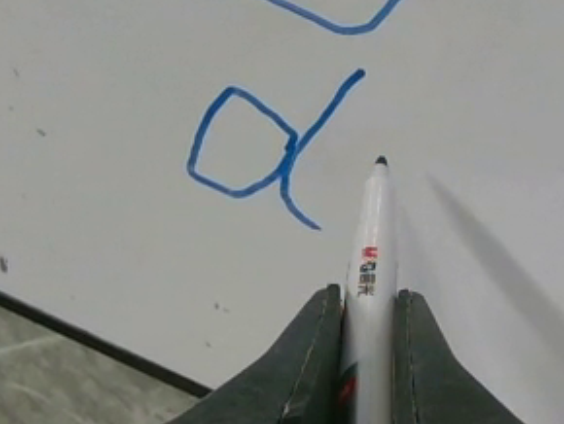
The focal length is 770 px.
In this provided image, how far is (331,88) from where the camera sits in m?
0.207

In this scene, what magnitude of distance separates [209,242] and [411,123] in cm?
7.3

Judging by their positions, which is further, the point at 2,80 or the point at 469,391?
the point at 2,80

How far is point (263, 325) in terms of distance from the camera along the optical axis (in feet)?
0.793

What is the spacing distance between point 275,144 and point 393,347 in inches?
4.22

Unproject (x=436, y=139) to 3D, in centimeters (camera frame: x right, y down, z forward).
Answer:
(4.1, -2.0, 20.2)

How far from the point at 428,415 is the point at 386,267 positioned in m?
0.062

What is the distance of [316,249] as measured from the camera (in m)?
0.226

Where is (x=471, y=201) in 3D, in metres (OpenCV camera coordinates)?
(0.052, -0.003, 0.205)

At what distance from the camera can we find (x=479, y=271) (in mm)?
212

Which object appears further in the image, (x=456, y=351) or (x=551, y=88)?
(x=456, y=351)

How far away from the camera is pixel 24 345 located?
1.018ft

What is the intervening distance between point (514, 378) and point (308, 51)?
11.2cm

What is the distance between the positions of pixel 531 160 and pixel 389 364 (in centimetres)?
9.4

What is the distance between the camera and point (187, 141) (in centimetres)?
22.7

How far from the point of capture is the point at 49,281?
262mm

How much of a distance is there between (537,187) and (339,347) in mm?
92

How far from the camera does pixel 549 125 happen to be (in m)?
0.191

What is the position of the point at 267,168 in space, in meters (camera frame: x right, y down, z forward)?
(-0.004, -0.012, 0.221)

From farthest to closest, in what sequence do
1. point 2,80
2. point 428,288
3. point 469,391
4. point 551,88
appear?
1. point 2,80
2. point 428,288
3. point 551,88
4. point 469,391

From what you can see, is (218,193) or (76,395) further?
(76,395)

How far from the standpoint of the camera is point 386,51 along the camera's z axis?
19.8 centimetres

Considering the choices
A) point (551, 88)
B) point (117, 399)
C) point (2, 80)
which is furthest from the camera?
point (117, 399)
